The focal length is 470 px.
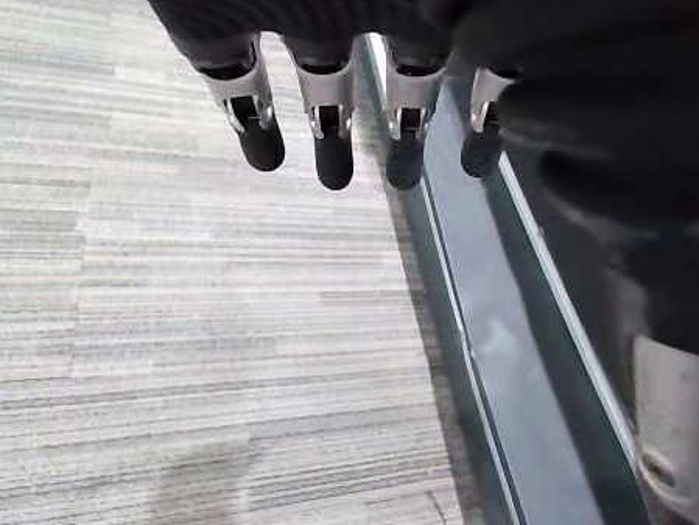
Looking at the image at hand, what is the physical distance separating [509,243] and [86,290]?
585 millimetres

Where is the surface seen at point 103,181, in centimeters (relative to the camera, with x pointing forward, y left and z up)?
(74.1, 36.1, 11.7)

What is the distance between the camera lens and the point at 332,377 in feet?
2.157

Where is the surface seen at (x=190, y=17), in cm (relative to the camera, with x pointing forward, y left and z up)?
(9.1, 2.8, 4.4)

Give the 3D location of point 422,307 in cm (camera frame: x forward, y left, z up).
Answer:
(75.5, -12.0, -7.5)

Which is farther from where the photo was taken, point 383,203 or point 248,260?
point 383,203

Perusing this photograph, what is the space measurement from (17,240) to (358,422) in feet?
1.675

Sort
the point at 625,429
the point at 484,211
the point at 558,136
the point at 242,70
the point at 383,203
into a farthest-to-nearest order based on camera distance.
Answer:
1. the point at 383,203
2. the point at 484,211
3. the point at 625,429
4. the point at 242,70
5. the point at 558,136

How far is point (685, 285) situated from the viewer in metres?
0.061

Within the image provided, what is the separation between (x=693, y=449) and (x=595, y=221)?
43 mm

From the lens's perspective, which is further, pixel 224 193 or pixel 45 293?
pixel 224 193

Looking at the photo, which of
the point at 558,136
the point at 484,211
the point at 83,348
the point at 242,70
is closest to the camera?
the point at 558,136

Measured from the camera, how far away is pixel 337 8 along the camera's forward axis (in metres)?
0.085

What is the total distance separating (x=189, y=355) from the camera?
0.631 meters

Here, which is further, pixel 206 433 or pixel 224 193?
pixel 224 193

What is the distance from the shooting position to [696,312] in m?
0.062

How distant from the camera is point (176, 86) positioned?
34.61 inches

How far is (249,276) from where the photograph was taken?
2.346 ft

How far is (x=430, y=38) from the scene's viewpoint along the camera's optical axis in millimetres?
100

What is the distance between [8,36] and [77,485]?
0.734 metres

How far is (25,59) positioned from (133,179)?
286 millimetres

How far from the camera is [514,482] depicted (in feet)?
1.623

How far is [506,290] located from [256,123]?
0.555 m
